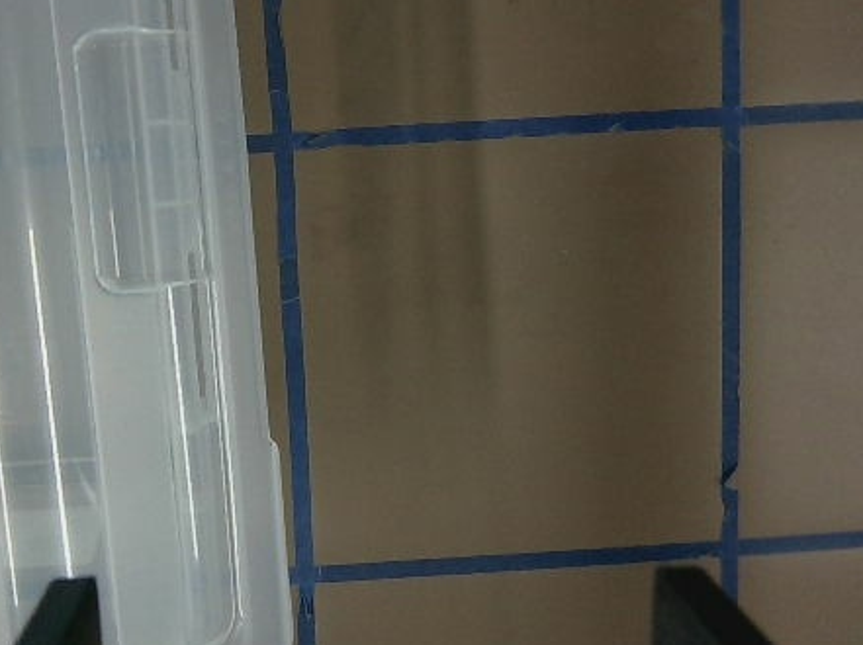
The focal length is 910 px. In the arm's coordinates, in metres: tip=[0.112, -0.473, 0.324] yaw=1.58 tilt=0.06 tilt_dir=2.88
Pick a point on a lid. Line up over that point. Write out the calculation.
Lid: pixel (14, 270)
Going straight down, the gripper lands at: (318, 340)
Gap right in the image ≈ -0.136 m
Gap up in the image ≈ 0.046 m
Image right, in the arm's axes = (cos(yaw), sin(yaw)) = (cos(1.58), sin(1.58)) = (-0.009, 1.000)
Image up, in the arm's axes = (-sin(yaw), cos(yaw)) = (-1.000, -0.009)
Move = gap right * image right + gap up * image up = -0.136 * (-0.009, 1.000) + 0.046 * (-1.000, -0.009) = (-0.045, -0.136) m
New position = tip + move = (0.112, -0.473) + (-0.045, -0.136) = (0.067, -0.609) m
Distance to move = sqrt((-0.045)^2 + (-0.136)^2) = 0.143 m
Lined up before moving (within 0.02 m)? 0.143 >= 0.02, so no
